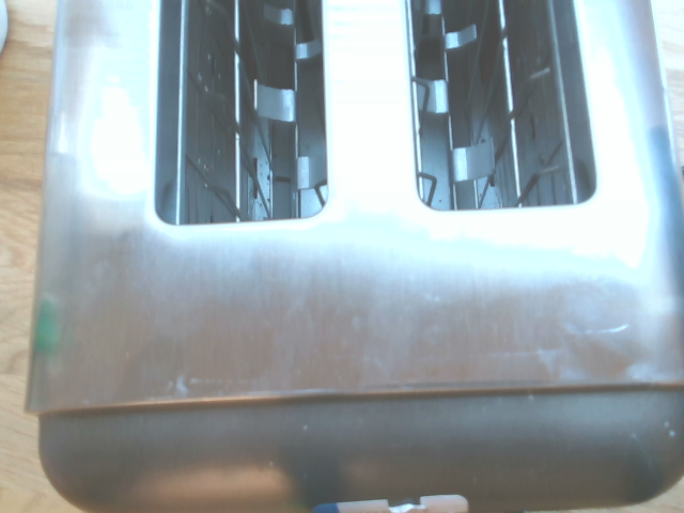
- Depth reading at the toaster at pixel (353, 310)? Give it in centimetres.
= 11.8
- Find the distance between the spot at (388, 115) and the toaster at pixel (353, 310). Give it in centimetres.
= 3.9
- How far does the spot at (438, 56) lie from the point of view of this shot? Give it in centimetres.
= 21.7
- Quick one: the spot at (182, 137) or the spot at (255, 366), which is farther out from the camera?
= spot at (182, 137)
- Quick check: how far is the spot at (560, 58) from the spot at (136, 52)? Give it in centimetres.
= 8.9
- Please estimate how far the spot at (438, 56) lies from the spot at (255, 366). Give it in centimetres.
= 14.0
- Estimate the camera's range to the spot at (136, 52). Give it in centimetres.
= 13.4
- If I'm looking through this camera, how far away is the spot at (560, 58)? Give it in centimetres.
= 13.8
